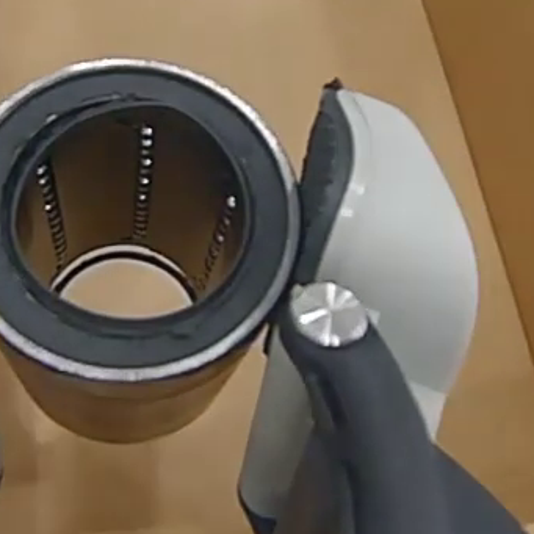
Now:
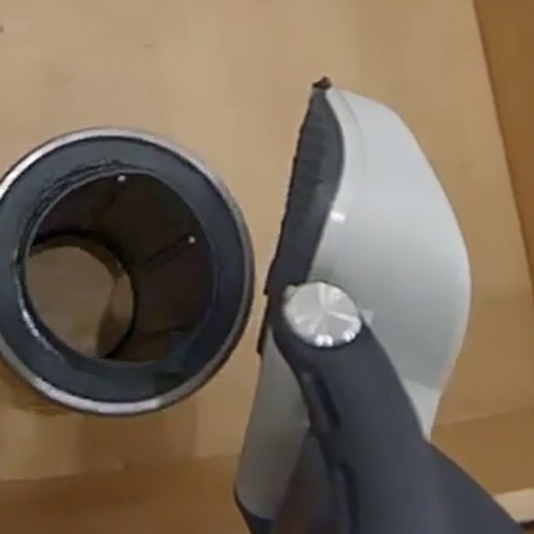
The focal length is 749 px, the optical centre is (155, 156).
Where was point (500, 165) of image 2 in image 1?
[496, 267]
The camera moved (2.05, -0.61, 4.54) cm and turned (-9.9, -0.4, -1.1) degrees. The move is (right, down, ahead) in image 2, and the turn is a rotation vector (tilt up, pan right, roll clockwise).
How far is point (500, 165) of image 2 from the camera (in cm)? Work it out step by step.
In image 1: (496, 267)
Lens distortion: too large to triangulate
Depth ~ 22.3 cm
